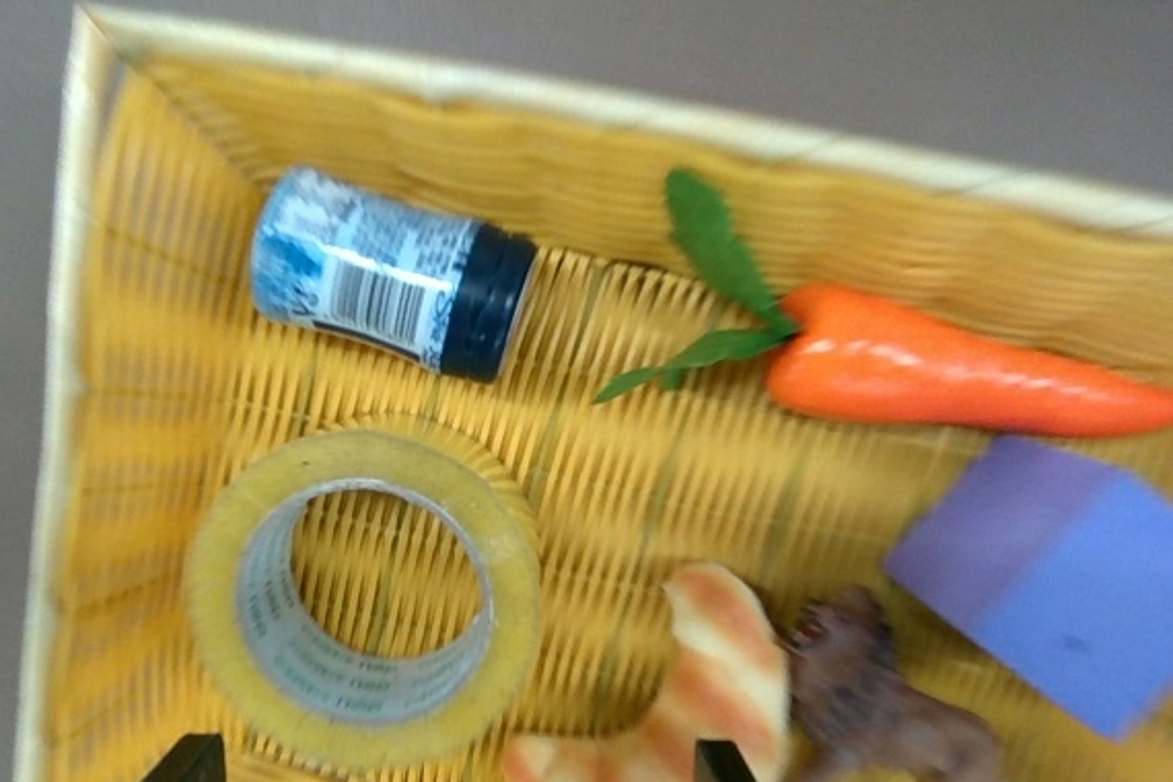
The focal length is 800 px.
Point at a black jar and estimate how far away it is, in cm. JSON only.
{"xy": [394, 274], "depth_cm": 23.0}
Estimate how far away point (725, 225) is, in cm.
23.1
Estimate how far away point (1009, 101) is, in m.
0.261
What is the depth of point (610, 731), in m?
0.304
